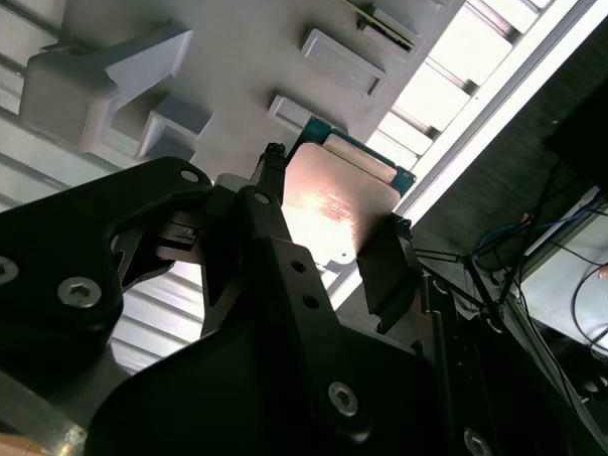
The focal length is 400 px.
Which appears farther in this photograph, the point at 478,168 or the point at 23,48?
the point at 478,168

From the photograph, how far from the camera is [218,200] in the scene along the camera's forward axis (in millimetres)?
109

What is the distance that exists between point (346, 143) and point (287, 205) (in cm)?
3.0

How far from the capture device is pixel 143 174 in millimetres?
97

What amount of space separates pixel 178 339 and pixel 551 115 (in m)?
1.168

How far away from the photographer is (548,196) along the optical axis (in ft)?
4.011

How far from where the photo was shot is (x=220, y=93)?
28.0 centimetres

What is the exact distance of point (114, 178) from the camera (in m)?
0.091

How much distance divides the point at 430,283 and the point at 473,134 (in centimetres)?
22.1

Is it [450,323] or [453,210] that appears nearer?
[450,323]

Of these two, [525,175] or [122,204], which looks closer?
[122,204]

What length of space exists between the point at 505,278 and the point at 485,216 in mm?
232

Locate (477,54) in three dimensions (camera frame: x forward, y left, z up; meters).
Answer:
(0.270, -0.118, 0.117)

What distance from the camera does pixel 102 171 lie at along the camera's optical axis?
32.4 cm

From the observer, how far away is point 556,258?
4.014ft

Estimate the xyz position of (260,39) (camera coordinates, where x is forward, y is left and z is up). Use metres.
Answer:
(0.261, 0.029, 0.123)

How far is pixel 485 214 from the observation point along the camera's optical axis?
4.309ft

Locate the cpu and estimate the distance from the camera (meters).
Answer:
(333,207), 0.148 meters
